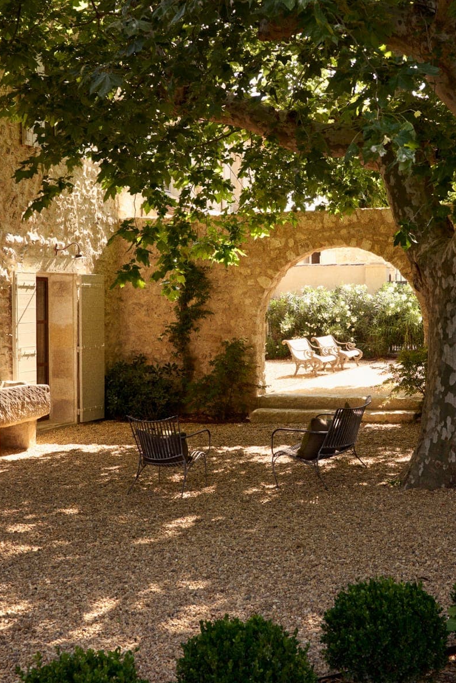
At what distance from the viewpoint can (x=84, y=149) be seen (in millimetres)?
7505

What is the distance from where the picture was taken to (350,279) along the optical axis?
22.3 m

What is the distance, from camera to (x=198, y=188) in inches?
561

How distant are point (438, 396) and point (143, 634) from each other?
3.53m

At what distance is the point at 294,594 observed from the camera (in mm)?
4726

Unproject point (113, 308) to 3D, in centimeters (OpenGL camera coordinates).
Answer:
(-173, 51, -1273)

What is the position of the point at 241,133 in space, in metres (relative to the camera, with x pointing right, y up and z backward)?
(0.14, 2.29, -9.02)

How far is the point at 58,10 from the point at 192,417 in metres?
6.50

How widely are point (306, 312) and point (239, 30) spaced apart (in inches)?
532

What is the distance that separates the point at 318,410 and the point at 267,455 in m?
2.81

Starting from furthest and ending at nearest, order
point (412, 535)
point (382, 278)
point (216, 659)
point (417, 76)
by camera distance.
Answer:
point (382, 278), point (412, 535), point (417, 76), point (216, 659)

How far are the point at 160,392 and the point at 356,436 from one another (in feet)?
16.1

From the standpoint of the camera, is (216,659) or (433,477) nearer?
(216,659)

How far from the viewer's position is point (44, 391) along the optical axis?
9.61 metres

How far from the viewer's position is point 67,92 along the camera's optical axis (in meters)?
6.31

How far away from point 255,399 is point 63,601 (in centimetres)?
742

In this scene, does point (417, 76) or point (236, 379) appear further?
point (236, 379)

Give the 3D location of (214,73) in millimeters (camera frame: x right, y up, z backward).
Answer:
(-95, 1862, -5645)

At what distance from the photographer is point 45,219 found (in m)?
10.7

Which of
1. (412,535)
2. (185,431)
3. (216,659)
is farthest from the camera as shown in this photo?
(185,431)

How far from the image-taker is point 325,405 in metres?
11.8

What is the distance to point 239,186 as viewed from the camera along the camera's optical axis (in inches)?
690

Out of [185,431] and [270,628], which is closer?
[270,628]
